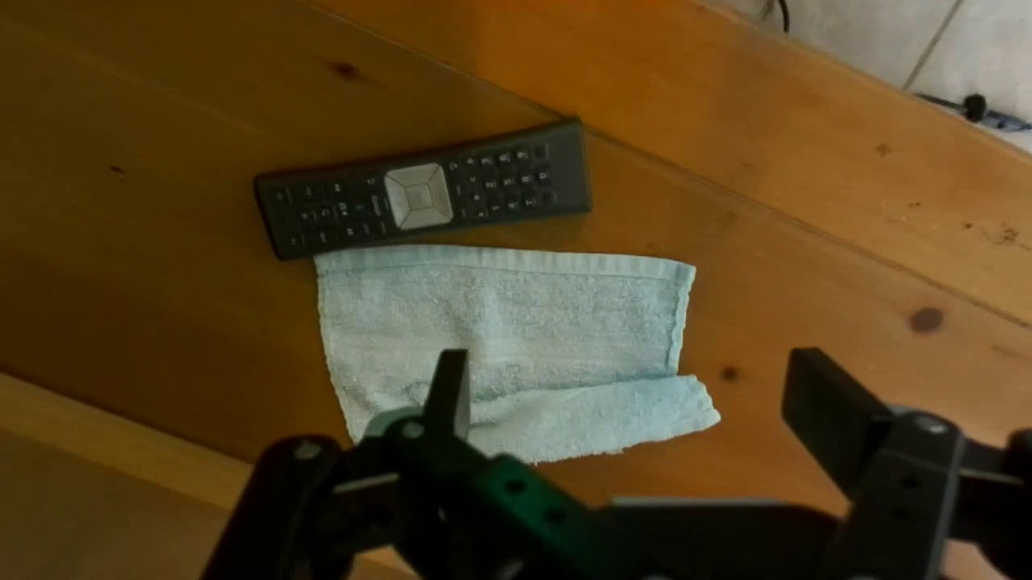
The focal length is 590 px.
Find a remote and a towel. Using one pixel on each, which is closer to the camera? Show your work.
Remote: at (499, 181), depth ≈ 32.5 cm
Towel: at (524, 338), depth ≈ 38.3 cm
Comparison: 32.5 < 38.3
Closer: remote
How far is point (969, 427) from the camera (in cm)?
39.8
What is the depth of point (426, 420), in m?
0.12
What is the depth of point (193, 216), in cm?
36.7
